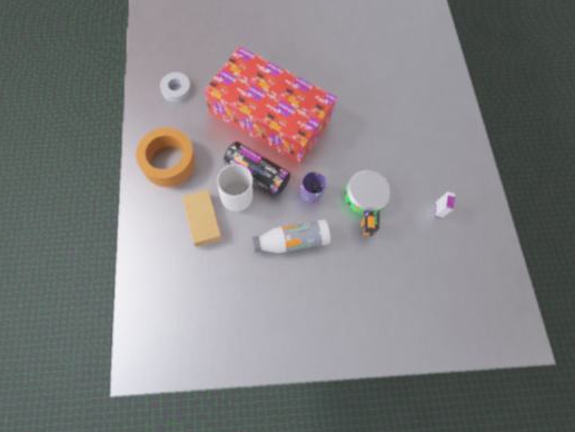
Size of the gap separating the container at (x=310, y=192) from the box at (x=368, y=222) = 8.9 cm
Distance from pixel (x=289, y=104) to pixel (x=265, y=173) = 14.8 cm
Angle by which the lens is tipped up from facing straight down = 18 deg
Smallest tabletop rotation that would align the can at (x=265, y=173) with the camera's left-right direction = 32 deg
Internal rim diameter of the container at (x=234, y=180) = 6.2 cm
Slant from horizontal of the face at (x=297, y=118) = 0 deg
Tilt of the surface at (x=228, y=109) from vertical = 1 deg
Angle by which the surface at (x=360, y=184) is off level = 0 deg
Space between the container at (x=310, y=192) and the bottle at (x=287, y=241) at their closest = 4.4 cm
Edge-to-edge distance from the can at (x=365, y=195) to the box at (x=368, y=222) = 1.0 cm
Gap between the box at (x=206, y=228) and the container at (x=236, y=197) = 2.0 cm
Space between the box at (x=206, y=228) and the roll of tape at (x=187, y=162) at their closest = 3.9 cm
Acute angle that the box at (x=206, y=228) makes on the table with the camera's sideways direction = 72 deg
